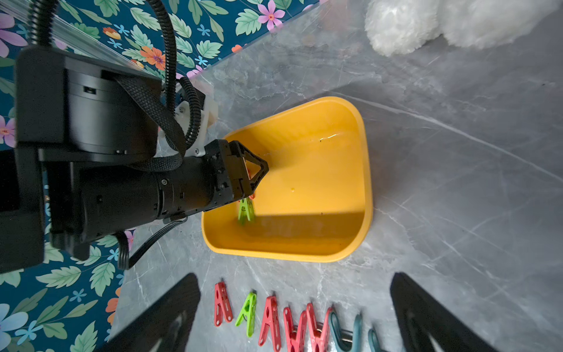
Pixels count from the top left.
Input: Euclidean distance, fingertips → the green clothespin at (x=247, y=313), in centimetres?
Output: 24.0 centimetres
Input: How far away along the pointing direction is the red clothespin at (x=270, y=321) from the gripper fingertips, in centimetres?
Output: 8.5 centimetres
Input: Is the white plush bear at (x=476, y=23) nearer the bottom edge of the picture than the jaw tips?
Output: no
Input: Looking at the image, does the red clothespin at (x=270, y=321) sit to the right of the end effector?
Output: no
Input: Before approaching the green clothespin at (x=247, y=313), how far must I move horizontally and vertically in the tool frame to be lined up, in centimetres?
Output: left: 6.2 centimetres; down: 20.7 centimetres
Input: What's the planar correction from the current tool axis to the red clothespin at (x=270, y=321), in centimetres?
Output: left: 2.6 centimetres; down: 19.0 centimetres
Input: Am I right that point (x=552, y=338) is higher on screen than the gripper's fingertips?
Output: no
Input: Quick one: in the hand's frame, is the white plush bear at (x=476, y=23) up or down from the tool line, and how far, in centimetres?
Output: up: 11.2 centimetres
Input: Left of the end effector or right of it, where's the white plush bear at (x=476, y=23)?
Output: right
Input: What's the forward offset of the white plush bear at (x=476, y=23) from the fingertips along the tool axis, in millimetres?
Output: 96 millimetres
